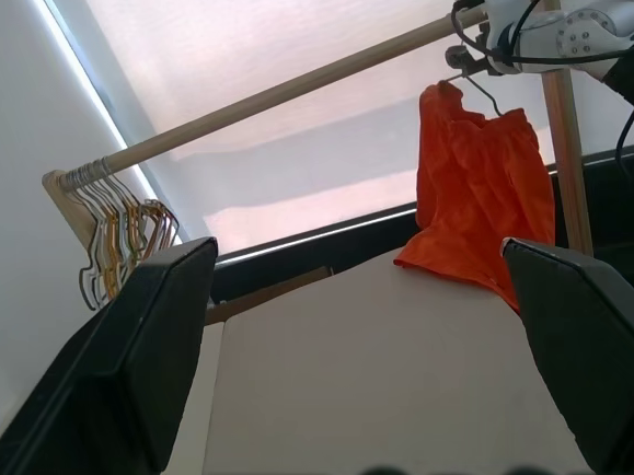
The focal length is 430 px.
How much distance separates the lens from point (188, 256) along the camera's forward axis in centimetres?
8.8

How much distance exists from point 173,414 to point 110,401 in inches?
0.70

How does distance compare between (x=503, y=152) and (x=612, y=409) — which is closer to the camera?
(x=612, y=409)

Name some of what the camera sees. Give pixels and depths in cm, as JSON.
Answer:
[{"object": "shorts", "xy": [477, 190], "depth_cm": 59.4}]

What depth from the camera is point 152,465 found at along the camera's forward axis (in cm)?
7.3

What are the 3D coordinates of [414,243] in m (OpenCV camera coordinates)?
(0.150, 0.009, 0.663)

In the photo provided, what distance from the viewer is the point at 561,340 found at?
3.28 inches

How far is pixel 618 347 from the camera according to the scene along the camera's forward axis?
0.07 meters

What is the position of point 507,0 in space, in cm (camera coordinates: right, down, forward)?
(19.4, -24.2, 42.6)

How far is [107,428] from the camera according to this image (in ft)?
0.21

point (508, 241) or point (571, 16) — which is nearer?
point (508, 241)

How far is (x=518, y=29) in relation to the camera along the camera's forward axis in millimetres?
414

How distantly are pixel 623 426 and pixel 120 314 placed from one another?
8.2 centimetres

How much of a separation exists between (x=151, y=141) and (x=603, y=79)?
57.3 cm

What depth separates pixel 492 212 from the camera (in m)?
0.58

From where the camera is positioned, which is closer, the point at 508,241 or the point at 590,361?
the point at 590,361

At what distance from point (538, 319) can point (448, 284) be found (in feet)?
1.71

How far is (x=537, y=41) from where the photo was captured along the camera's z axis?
413 mm
